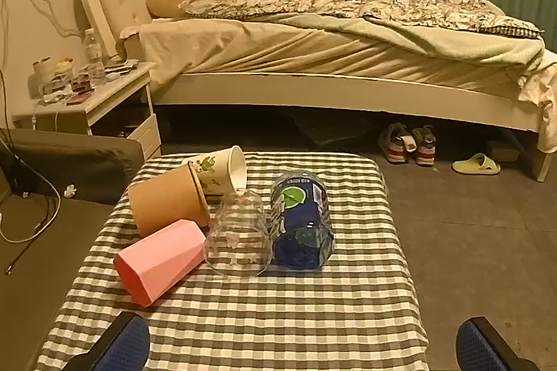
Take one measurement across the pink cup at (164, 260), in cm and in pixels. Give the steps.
True span ≈ 5.7 cm
Endpoints: (146, 236), (179, 280)
Apparent span = √((179 − 146)² + (280 − 236)²) = 55 px
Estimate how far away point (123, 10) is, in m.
1.36
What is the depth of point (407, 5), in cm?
141.7
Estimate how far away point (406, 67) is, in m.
1.32
